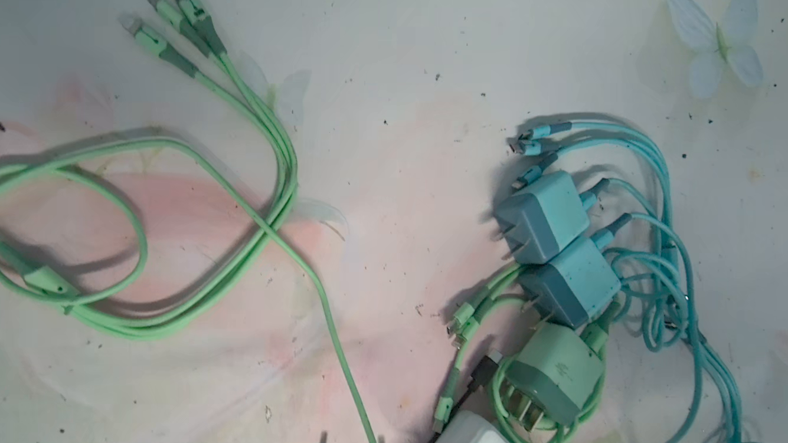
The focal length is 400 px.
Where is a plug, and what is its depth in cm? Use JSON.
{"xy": [542, 216], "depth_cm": 24.5}
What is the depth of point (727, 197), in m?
0.33
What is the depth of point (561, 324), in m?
0.26
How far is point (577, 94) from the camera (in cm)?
28.4
